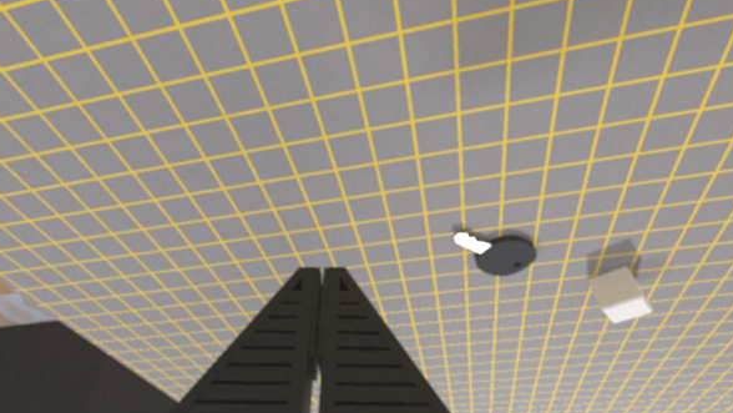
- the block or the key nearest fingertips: key
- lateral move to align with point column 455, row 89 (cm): 4 to the right
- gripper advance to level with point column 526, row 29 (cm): 6
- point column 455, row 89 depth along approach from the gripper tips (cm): 6
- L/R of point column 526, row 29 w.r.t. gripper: right
